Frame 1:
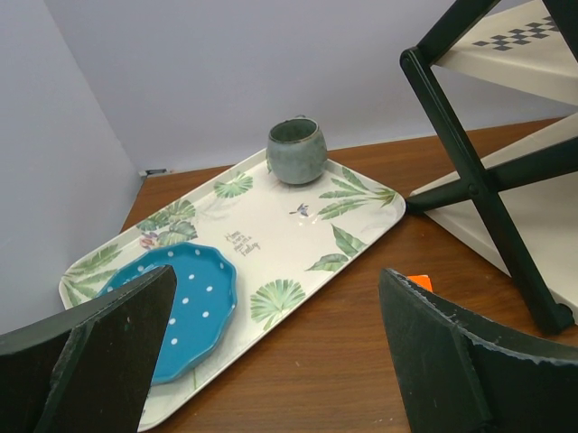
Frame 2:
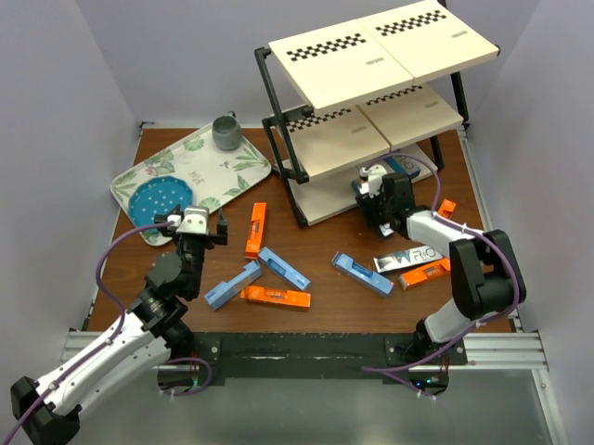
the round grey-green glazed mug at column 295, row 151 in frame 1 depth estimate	0.53 metres
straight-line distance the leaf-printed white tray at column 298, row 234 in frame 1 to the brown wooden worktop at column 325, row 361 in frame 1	0.19 metres
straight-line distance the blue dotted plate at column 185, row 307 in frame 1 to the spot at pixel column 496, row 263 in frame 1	0.37 metres
